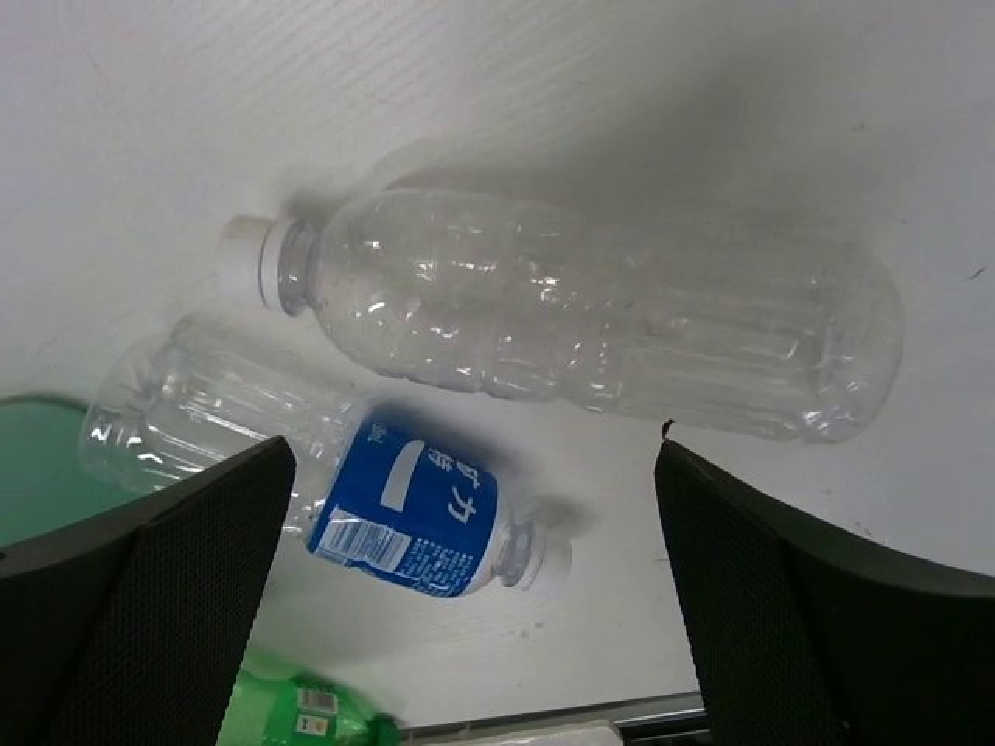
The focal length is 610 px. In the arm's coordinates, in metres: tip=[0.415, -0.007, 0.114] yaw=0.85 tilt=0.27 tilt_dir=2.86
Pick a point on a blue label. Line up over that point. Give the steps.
Blue label: at (409, 512)
Spot straight below the gripper: (514, 267)
Error right in the picture ≈ -0.036 m
Error up in the picture ≈ -0.088 m
Picture right, in the arm's axes = (cos(yaw), sin(yaw)) = (cos(0.85), sin(0.85)) = (0.660, 0.751)
Picture up, in the arm's axes = (-sin(yaw), cos(yaw)) = (-0.751, 0.660)
Move = error right * picture right + error up * picture up = -0.036 * (0.660, 0.751) + (-0.088) * (-0.751, 0.660) = (0.042, -0.085) m
Target = tip + move = (0.415, -0.007) + (0.042, -0.085) = (0.457, -0.092) m
Distance to move = sqrt(0.042^2 + (-0.085)^2) = 0.095 m
Already lined up (within 0.02 m)? 0.095 >= 0.02, so no
